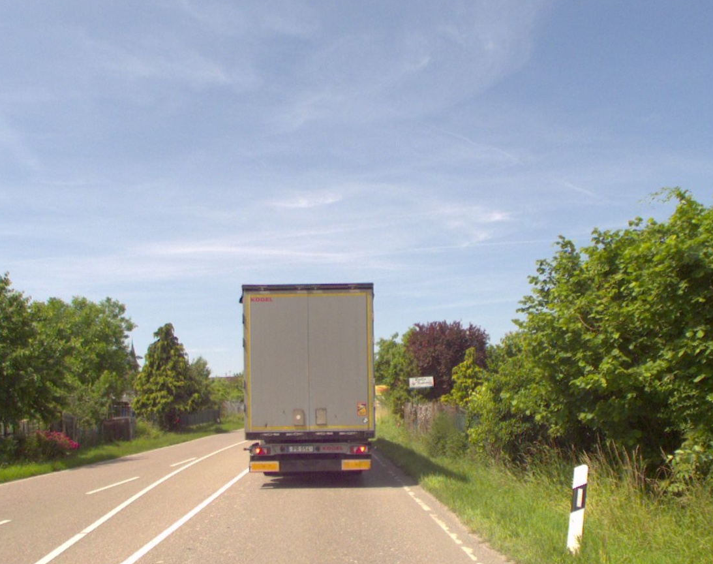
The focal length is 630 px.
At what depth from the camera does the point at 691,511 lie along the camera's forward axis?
6.27m

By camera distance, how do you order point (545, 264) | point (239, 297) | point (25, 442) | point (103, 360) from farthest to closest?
point (103, 360)
point (25, 442)
point (239, 297)
point (545, 264)

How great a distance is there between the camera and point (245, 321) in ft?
38.9

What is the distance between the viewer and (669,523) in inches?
278

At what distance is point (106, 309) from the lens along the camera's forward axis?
2330 inches

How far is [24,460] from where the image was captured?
1888 centimetres

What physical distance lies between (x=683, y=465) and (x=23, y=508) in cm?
1002

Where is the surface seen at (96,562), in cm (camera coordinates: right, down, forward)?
(-266, 279, 588)

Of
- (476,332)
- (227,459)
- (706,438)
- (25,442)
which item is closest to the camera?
(706,438)

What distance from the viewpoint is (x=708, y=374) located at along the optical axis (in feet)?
24.7

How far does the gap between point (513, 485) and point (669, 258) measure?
5.17 metres

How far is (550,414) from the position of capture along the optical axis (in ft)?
33.9

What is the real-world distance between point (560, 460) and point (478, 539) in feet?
17.5

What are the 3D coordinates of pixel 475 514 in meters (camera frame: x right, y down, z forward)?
(1.53, 2.98, 7.91)

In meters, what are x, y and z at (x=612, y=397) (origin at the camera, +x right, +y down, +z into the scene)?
(3.49, 1.60, 8.83)

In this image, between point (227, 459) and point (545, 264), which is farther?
point (227, 459)

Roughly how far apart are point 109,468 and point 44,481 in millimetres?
3034

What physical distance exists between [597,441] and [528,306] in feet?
9.27

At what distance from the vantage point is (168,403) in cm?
4098

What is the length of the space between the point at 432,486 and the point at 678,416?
4303 millimetres

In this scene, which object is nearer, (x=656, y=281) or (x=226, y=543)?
(x=226, y=543)

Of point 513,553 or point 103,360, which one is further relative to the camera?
point 103,360

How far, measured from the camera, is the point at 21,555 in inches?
245
